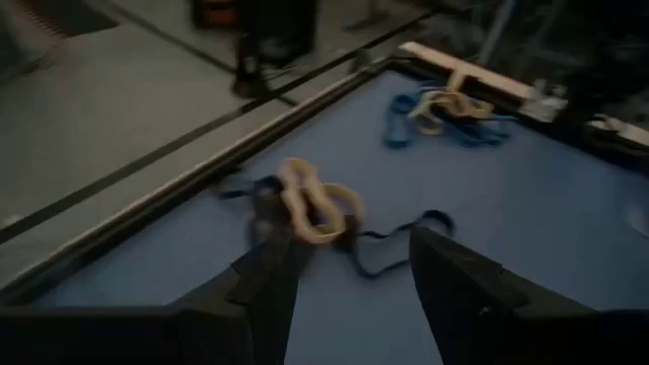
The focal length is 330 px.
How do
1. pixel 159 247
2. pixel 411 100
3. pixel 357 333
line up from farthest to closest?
1. pixel 411 100
2. pixel 159 247
3. pixel 357 333

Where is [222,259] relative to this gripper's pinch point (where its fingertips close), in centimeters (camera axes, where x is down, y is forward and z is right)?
(6.0, 24.3, -12.2)

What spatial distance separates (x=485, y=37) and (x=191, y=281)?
3.086 meters

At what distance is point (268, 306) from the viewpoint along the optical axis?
70mm

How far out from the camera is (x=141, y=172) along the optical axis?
156.0cm

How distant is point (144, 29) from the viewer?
8.428 feet

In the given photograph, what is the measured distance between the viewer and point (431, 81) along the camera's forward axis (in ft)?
2.232

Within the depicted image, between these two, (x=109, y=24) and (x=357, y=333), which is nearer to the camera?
(x=357, y=333)

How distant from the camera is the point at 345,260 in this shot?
369 millimetres

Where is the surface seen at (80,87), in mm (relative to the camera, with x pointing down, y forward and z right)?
(-592, 1965, -1489)

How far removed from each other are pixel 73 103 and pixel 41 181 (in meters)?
0.627

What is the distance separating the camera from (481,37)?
274.5 centimetres

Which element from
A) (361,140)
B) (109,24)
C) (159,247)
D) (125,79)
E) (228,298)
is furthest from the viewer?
(109,24)

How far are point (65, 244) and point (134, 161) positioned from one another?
4.806 feet

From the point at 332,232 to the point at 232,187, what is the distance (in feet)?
0.482

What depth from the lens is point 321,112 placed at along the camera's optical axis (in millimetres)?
573

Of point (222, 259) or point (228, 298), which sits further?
point (222, 259)

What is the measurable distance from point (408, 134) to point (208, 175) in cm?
32.7

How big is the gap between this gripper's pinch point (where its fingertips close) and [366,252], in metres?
0.278

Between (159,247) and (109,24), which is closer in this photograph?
(159,247)

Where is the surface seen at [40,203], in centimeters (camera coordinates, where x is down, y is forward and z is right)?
(7.5, 137.6, -121.5)

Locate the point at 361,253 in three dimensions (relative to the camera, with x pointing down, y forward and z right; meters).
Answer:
(0.079, 0.378, 0.040)

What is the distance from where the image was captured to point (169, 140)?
1.741m

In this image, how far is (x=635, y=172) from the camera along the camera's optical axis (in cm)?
54.9

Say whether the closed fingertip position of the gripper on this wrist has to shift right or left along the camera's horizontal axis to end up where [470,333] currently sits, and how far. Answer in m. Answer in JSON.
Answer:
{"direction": "right", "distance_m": 0.021}

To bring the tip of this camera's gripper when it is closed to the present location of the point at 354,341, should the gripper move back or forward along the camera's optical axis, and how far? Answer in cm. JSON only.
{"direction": "forward", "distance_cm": 19.9}

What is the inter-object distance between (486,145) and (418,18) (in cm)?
330.4
